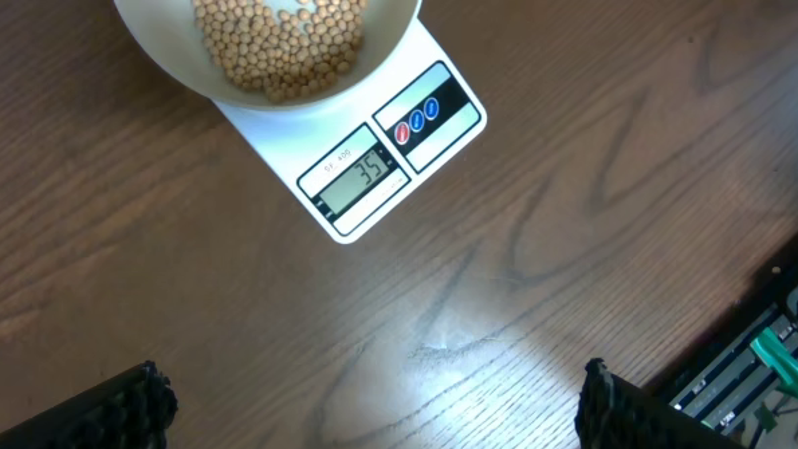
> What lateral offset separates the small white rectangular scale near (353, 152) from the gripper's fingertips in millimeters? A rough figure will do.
Left 18 millimeters
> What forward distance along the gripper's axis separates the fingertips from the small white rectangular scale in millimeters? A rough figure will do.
~243 millimeters
